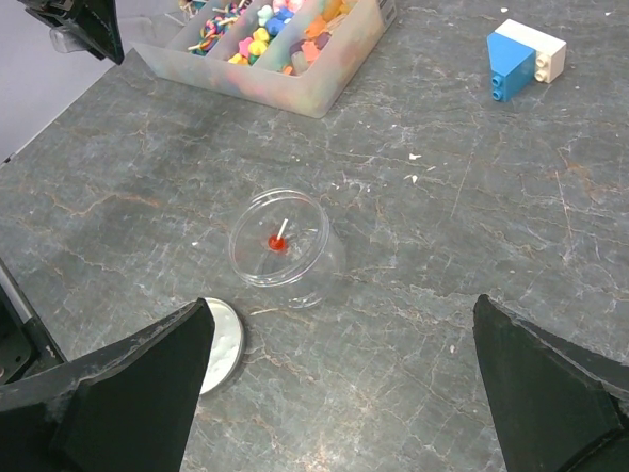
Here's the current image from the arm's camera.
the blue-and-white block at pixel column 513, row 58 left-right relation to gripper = right
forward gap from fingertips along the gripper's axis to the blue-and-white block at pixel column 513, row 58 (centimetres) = 31
